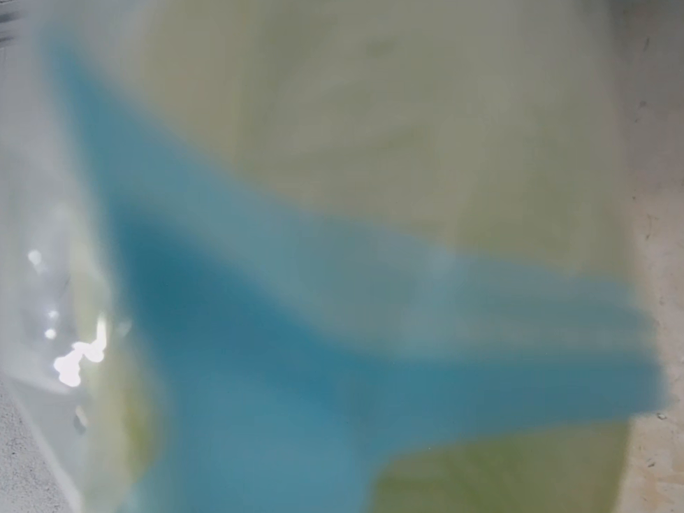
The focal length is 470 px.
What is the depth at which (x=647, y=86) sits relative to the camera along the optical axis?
0.538 feet

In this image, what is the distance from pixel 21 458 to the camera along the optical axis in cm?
55.0

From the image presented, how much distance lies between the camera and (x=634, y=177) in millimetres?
175

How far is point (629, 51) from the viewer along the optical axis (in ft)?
0.54
